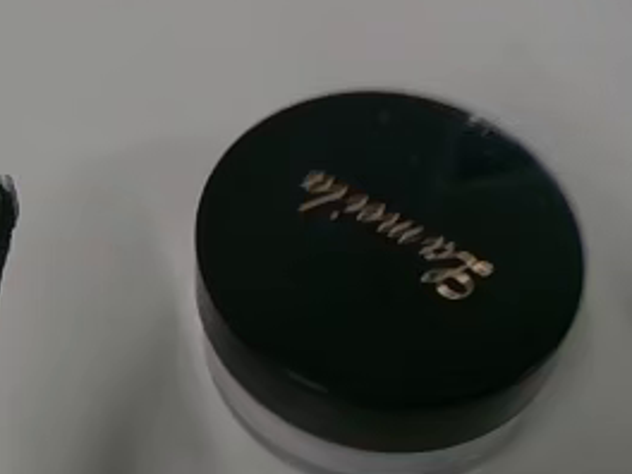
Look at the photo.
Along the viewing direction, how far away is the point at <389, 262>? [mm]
Roughly 126 millimetres from the viewpoint.
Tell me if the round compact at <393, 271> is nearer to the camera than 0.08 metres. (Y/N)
N
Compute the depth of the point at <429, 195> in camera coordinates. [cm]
It's 13.1 centimetres away.
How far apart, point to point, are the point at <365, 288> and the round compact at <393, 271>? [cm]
0.5 centimetres or so.
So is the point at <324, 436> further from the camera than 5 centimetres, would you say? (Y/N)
Y
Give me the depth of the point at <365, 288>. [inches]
Estimated at 4.9 inches.
